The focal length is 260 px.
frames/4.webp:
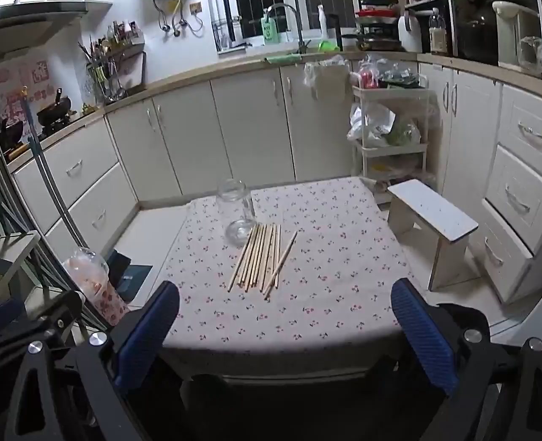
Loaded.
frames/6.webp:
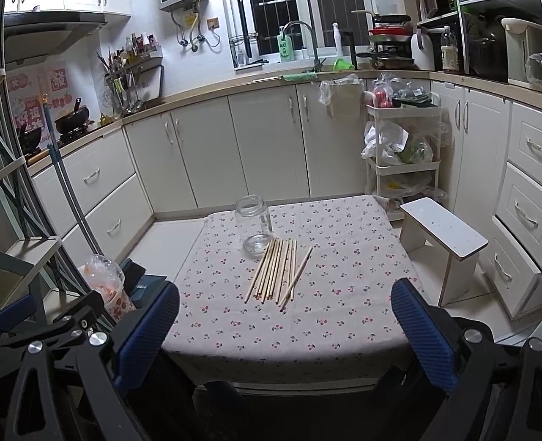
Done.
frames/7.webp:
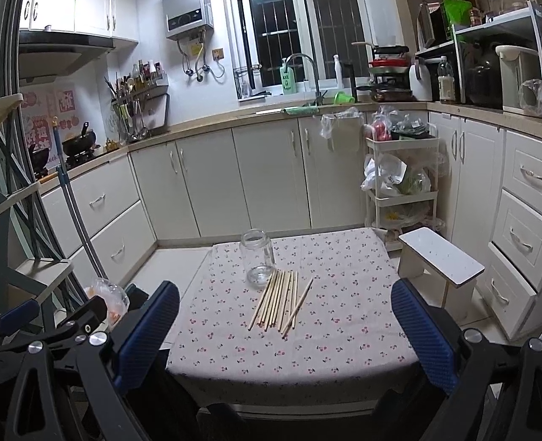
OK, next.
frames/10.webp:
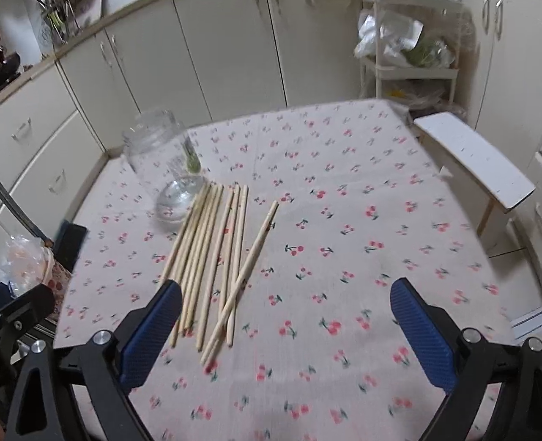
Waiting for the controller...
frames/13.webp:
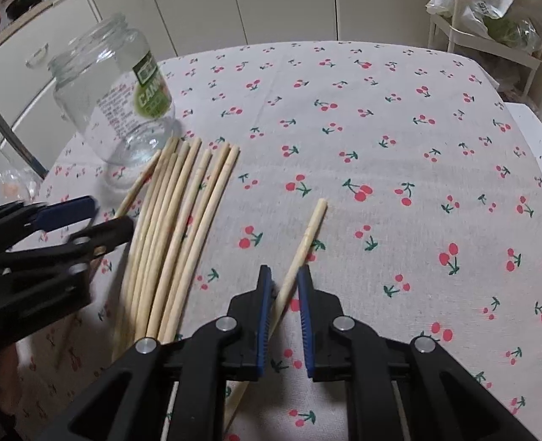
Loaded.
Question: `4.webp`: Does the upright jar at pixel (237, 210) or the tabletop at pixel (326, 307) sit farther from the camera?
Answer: the upright jar

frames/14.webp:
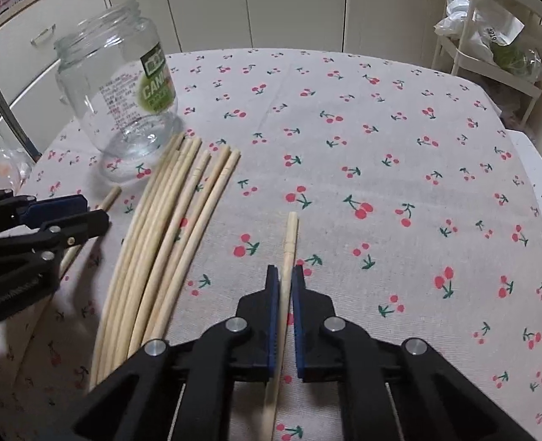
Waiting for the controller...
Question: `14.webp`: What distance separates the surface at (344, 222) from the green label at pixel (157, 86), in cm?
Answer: roughly 15.5 cm

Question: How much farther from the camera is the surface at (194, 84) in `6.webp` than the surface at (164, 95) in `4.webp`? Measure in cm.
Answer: 48.8 cm

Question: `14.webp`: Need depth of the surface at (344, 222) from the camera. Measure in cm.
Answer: roughly 14.2 cm

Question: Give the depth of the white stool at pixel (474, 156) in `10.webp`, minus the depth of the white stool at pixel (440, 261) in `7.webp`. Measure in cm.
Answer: -30.6 cm

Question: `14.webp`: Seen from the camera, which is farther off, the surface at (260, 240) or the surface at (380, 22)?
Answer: the surface at (380, 22)

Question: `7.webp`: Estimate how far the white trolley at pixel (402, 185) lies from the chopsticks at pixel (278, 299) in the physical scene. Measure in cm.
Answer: roughly 89.9 cm

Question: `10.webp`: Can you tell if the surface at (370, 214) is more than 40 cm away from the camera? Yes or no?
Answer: no

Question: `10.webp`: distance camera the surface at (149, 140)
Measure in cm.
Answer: roughly 25.4 cm

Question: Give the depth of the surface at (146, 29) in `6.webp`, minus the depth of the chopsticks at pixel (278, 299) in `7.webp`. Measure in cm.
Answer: 89.6 cm

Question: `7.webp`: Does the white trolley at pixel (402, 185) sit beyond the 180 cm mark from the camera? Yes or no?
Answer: no

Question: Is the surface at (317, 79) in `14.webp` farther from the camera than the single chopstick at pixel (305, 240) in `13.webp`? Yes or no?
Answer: yes

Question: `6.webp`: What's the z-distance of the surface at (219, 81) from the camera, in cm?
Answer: roughly 172.6 cm

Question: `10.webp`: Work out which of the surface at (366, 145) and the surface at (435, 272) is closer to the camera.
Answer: the surface at (435, 272)

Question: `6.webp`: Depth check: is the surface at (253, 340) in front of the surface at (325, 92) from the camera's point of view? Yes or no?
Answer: yes

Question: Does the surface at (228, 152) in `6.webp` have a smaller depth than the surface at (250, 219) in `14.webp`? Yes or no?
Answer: no

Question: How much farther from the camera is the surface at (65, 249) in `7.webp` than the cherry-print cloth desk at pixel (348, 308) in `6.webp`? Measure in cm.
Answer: 54.1 cm

